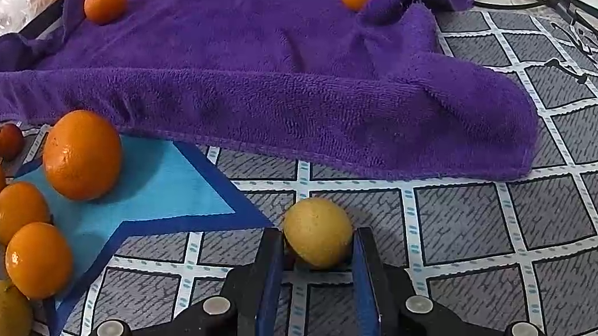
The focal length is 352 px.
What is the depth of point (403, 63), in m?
0.138
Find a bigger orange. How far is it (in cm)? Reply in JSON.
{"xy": [83, 156], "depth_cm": 12.6}
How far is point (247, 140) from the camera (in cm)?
15.2
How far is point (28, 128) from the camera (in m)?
0.180
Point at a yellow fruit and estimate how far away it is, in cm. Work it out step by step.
Location: (318, 232)
Edge pixels: (295, 203), (344, 262)
Size in pixels = sqrt((344 - 295)^2 + (262 - 203)^2) = 77 px
True size: about 2.5 cm
Depth = focal length * true size / size in pixels = 352 * 2.5 / 77 = 11.4 cm
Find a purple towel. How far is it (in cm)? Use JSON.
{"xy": [254, 58], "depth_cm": 19.6}
